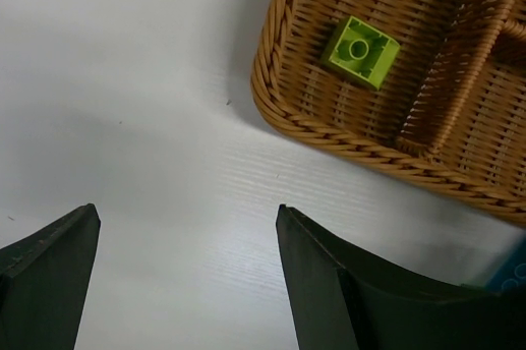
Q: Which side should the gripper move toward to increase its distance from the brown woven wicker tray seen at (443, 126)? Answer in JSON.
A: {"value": "left"}
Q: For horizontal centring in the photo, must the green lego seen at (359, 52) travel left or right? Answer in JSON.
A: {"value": "left"}
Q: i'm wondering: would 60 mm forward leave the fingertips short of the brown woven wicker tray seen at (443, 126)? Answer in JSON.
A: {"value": true}
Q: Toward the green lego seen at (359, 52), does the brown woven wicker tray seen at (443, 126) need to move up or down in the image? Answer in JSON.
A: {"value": "up"}
